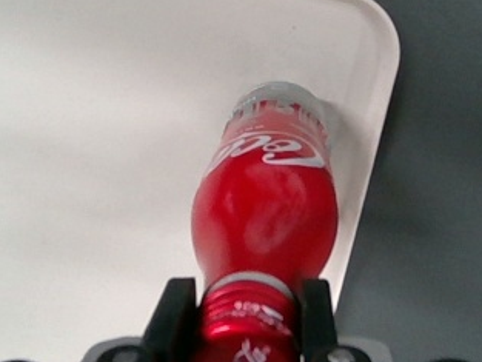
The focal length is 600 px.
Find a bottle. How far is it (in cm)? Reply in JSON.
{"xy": [261, 216], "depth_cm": 17.9}
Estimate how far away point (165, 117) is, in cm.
35.0
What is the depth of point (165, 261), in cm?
34.7
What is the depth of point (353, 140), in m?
0.34
